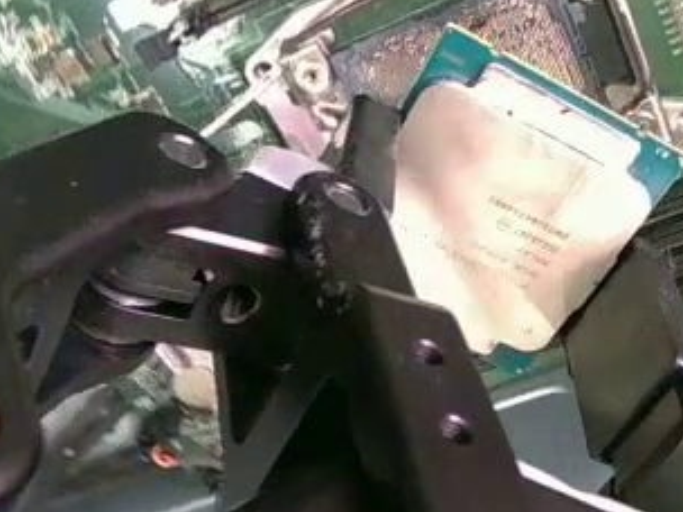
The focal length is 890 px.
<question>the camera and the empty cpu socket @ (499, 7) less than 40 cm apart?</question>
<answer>Yes</answer>
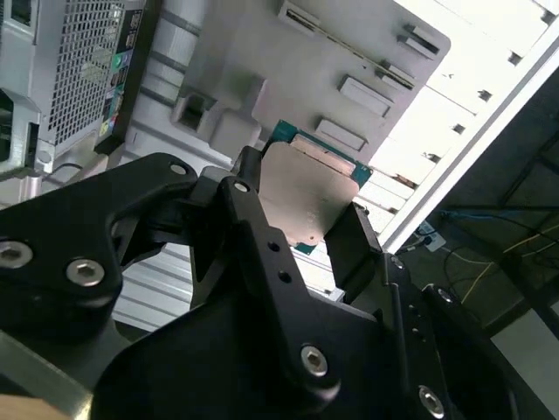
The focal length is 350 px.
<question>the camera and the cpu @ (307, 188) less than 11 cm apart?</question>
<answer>No</answer>
